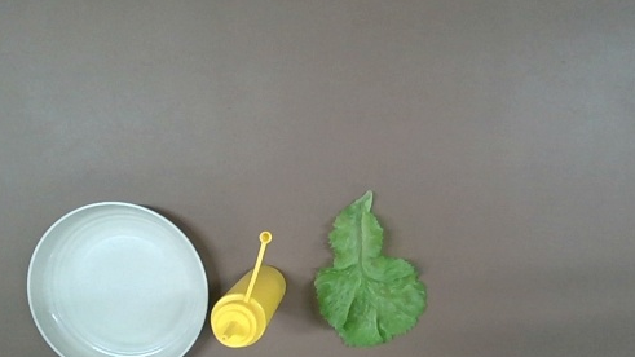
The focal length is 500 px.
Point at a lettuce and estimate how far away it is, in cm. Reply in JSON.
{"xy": [370, 281], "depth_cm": 54.3}
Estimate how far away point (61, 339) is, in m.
0.55
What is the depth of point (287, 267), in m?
0.56
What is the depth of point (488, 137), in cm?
54.3
